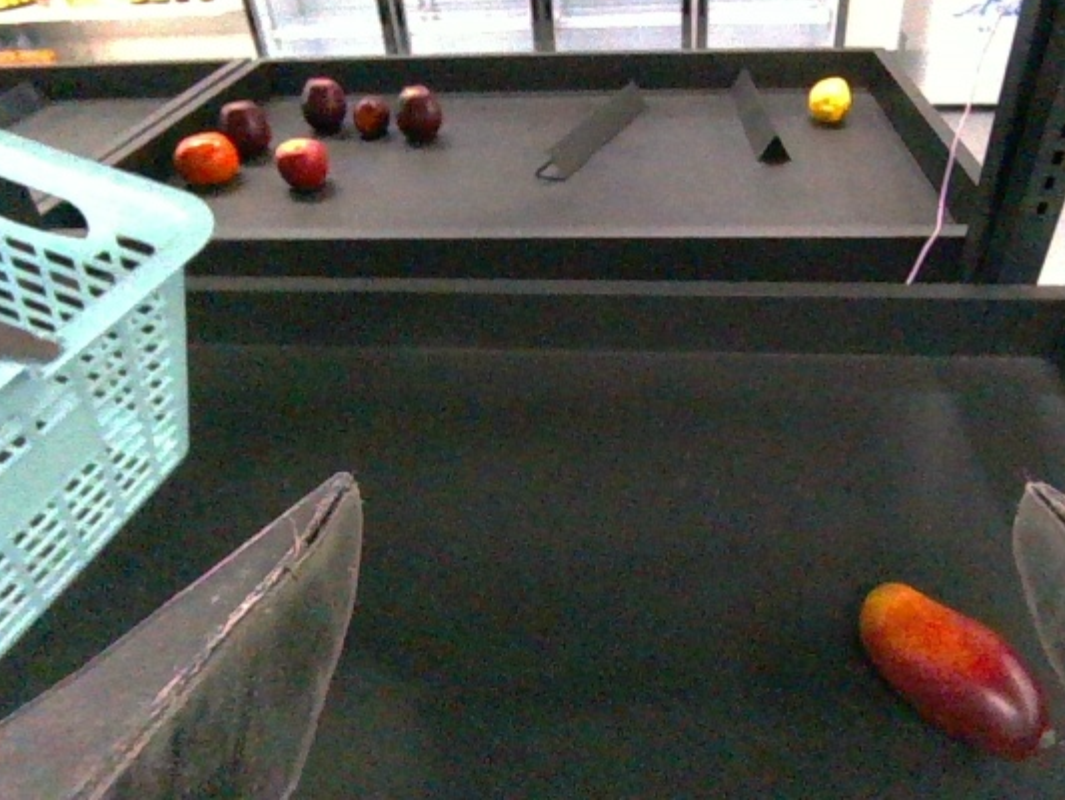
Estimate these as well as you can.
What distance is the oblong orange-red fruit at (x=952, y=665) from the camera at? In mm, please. The oblong orange-red fruit at (x=952, y=665) sits about 468 mm away.
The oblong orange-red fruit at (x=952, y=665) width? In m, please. I'd estimate 0.067 m.
